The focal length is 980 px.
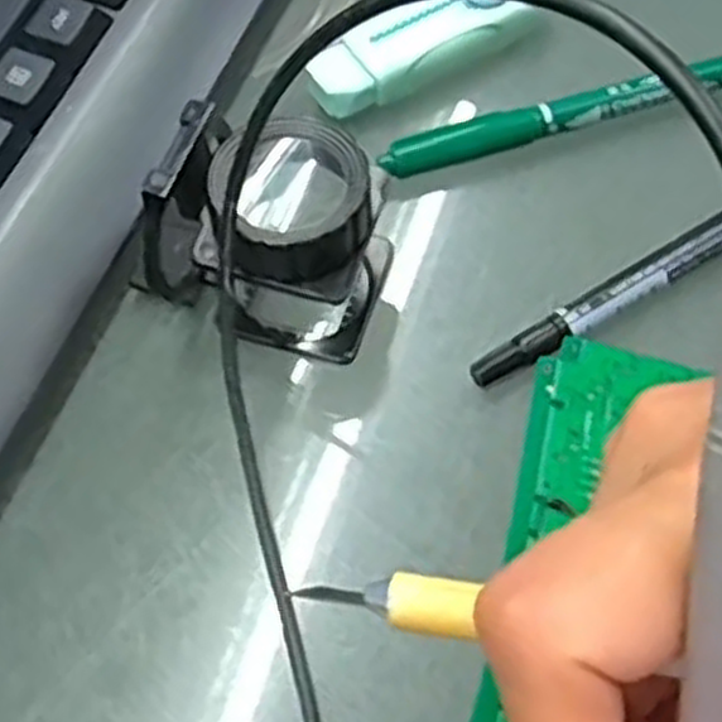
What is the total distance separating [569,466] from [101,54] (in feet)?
0.606

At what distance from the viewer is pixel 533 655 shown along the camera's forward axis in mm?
139

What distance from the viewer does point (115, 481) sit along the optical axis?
0.254 meters

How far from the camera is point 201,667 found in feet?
0.758

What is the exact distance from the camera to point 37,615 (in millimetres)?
241

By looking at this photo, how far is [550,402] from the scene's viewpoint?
23.3cm

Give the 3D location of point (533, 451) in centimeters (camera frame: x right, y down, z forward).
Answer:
(4.0, 2.0, 22.8)

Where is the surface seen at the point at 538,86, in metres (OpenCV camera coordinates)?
(0.057, -0.089, 0.308)

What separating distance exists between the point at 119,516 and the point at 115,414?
2.8 centimetres

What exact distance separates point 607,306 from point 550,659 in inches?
5.41

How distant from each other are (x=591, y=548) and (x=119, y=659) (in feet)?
0.440

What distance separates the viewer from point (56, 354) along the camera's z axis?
0.863 feet

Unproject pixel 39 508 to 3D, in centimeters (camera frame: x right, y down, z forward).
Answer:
(-8.1, 3.6, 25.2)

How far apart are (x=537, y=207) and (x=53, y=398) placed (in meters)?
0.146

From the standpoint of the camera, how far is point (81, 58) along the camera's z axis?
0.284 m

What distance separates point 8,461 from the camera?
0.254 m

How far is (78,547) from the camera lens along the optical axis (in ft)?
0.813
